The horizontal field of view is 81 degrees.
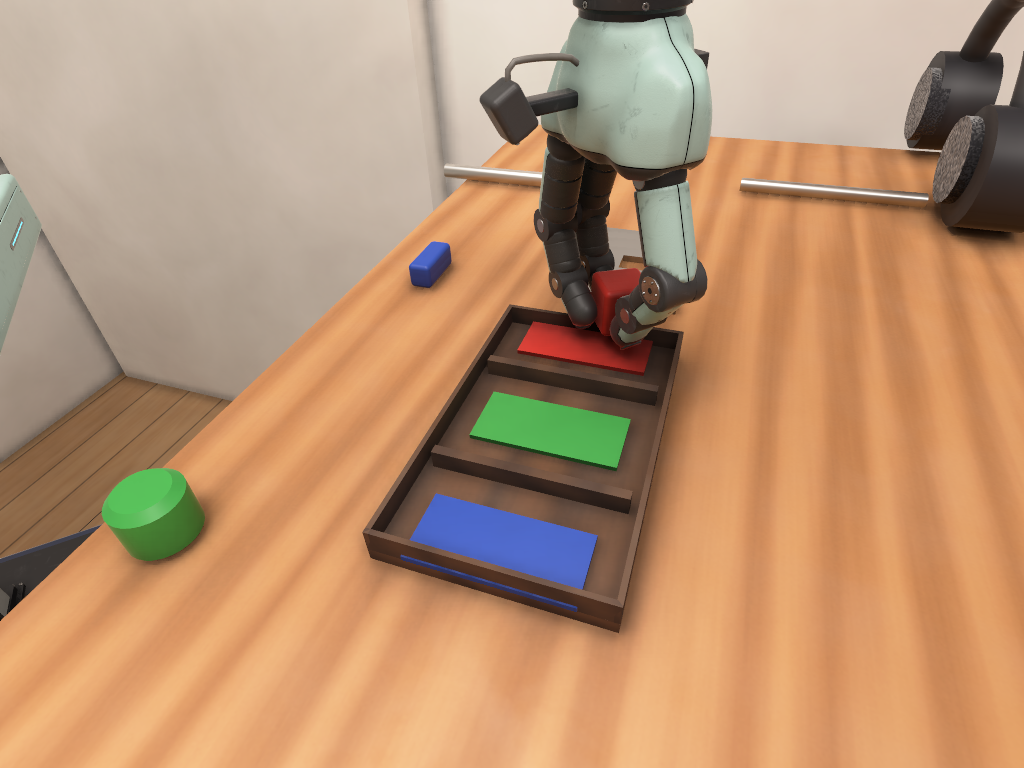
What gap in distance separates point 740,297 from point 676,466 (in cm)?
20.6

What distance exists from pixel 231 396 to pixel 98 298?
0.459m

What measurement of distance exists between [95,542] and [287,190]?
109.2 centimetres

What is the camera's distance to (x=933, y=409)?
0.380 m

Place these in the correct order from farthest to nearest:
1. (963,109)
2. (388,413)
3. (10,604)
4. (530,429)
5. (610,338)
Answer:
1. (10,604)
2. (963,109)
3. (610,338)
4. (388,413)
5. (530,429)

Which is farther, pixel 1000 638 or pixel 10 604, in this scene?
pixel 10 604

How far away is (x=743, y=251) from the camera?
0.551m

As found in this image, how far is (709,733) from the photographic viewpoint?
0.787ft

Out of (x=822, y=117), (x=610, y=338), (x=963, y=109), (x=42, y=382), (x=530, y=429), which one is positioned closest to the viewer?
(x=530, y=429)

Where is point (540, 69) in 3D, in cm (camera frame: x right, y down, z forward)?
(4.9, -53.6, 101.3)

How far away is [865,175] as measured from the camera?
68.1 centimetres

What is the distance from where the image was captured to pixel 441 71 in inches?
42.16

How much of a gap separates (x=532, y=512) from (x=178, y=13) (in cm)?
124.9

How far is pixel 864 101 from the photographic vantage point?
2.920 feet

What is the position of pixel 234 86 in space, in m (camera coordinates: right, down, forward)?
(-0.537, -0.576, 1.150)

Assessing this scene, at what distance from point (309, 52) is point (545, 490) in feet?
3.439

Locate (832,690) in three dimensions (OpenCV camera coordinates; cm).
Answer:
(13.5, 12.9, 25.1)

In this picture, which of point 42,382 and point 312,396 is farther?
point 42,382

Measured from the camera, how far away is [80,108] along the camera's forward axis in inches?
51.69

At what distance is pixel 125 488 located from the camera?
305 mm

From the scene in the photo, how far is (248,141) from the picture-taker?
3.998 feet

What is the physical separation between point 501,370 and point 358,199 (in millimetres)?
942

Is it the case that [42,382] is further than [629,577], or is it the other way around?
[42,382]
